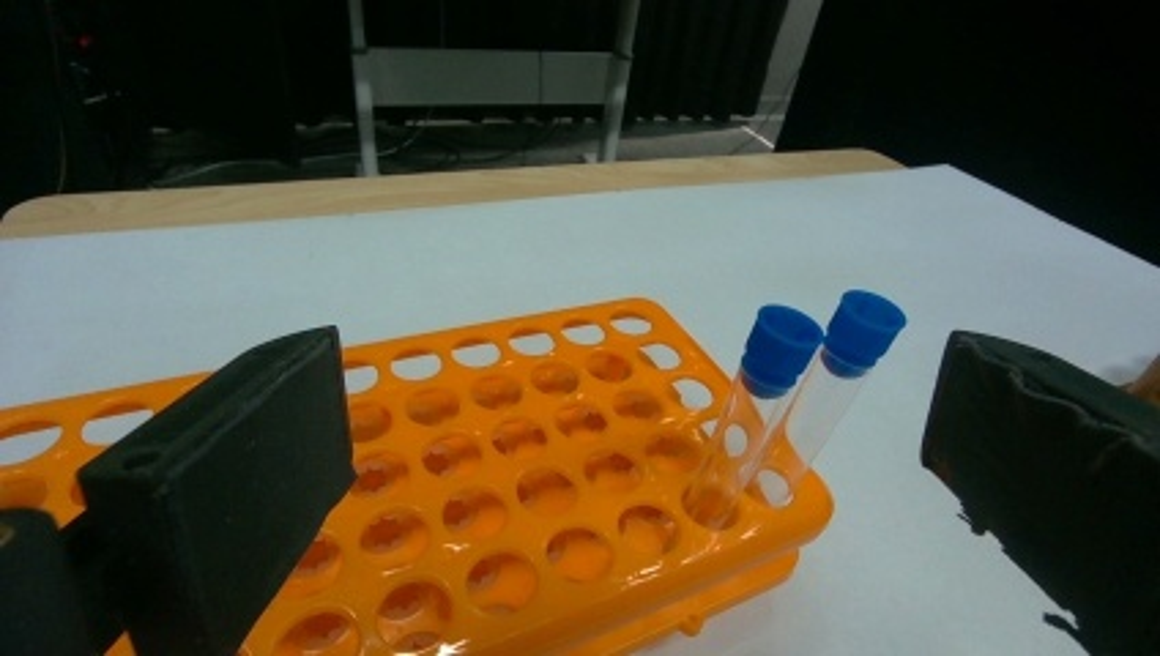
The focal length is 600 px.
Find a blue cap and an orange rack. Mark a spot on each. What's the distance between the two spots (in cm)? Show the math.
Blue cap: at (783, 340), depth ≈ 13.8 cm
Orange rack: at (510, 542), depth ≈ 16.3 cm
Gap across the image ≈ 8.7 cm
Depth gap = 16.3 - 13.8 = 2.5 cm
Distance = sqrt(gap across the image^2 + depth gap^2) = sqrt(8.7^2 + 2.5^2) = 9.1 cm
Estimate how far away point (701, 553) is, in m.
0.169
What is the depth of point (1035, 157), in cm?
98.7
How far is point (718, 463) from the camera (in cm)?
16.7
